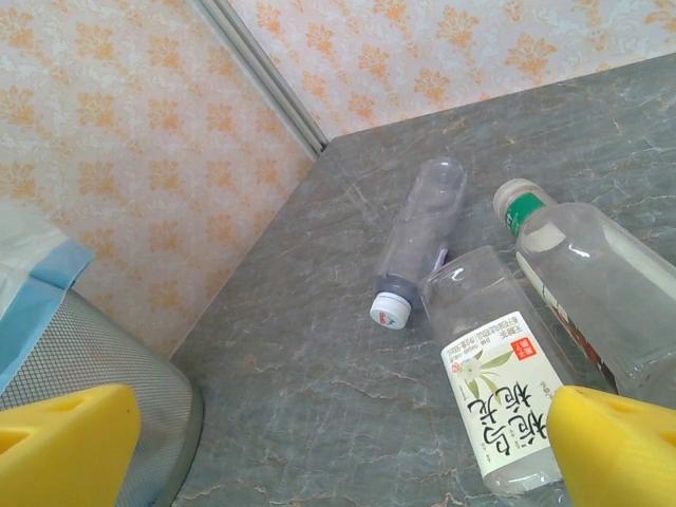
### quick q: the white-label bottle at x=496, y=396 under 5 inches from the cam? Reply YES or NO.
NO

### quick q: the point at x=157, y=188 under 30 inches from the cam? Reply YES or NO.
YES

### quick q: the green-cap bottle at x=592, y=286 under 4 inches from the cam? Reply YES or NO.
NO

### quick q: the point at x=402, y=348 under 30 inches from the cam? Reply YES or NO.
YES

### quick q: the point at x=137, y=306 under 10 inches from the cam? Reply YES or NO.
NO

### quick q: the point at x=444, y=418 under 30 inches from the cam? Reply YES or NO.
YES

